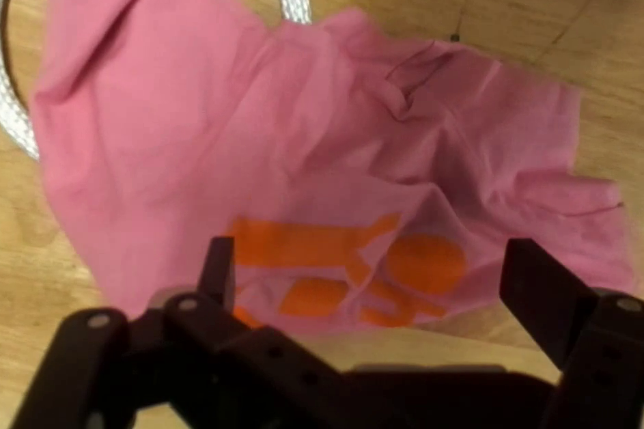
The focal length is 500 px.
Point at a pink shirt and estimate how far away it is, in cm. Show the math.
Location: (342, 144)
Endpoints: (32, 114), (572, 166)
Size in the image = √((572 − 32)² + (166 − 114)²) = 542 px
Physical size ≈ 26.3 cm
Distance = focal length × physical size / size in the image = 500 × 26.3 / 542 = 24.3 cm
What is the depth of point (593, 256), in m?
0.27
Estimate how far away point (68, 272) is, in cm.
25.4
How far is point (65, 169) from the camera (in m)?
0.23
